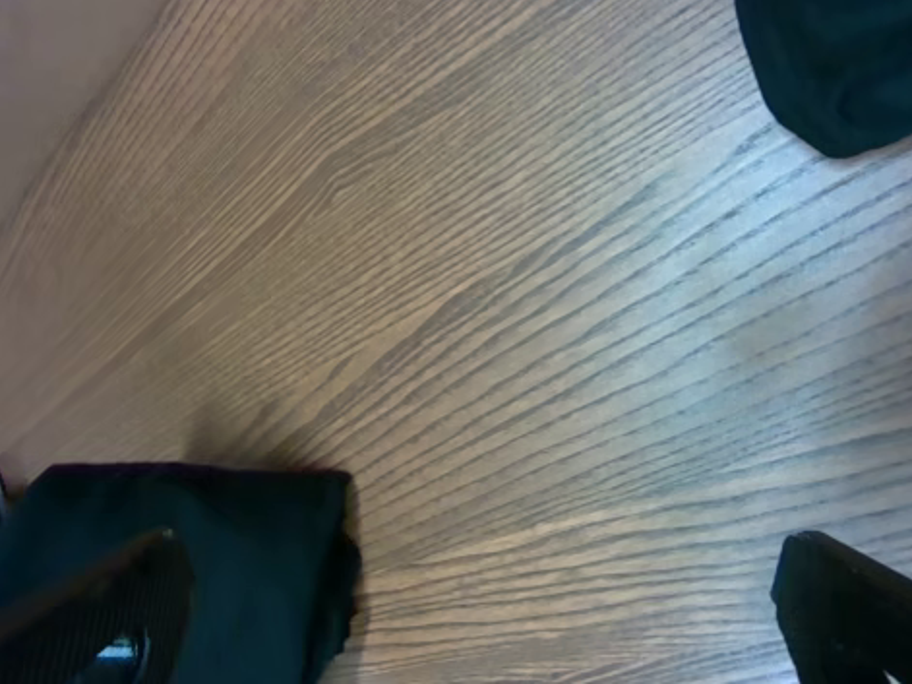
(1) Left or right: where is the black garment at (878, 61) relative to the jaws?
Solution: right
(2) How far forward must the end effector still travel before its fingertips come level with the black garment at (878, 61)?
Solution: 5.4 inches
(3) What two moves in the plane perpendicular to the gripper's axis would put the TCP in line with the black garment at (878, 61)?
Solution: right 4.7 inches and up 2.7 inches
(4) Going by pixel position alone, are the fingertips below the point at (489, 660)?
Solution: no
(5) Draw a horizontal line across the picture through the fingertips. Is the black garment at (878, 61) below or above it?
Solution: above
